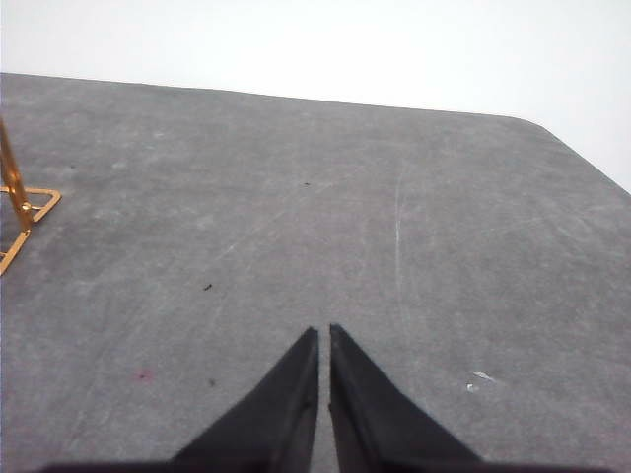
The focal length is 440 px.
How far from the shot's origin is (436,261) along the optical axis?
1.189ft

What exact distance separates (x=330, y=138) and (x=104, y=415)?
1.393 feet

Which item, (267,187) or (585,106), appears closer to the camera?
(267,187)

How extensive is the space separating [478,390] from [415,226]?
0.177m

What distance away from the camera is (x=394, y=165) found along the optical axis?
519mm

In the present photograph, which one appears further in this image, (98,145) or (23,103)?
(23,103)

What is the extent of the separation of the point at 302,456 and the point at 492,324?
0.250 m

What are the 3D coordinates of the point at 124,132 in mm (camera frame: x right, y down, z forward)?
(-227, -117, 510)

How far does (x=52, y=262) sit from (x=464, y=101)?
0.615 metres

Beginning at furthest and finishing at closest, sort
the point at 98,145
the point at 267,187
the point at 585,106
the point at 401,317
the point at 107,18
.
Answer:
the point at 585,106 > the point at 107,18 > the point at 98,145 > the point at 267,187 > the point at 401,317

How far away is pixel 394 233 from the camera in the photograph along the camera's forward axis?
0.391 meters

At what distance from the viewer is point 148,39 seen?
643 mm

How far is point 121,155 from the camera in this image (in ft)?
1.518

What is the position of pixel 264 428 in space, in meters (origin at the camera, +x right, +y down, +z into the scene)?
(-0.010, 0.032, 0.074)

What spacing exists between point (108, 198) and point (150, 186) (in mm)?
39

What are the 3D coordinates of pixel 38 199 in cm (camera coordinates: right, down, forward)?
(-23.8, -3.0, 37.4)

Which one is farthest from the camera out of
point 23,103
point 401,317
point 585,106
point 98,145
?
point 585,106

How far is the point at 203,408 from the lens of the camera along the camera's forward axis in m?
0.229

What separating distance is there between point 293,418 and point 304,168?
1.383 feet

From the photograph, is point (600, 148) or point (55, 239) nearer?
point (55, 239)

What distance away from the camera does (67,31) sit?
0.631 meters

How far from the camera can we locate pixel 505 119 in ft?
2.343

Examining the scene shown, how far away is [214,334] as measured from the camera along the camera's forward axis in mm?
271
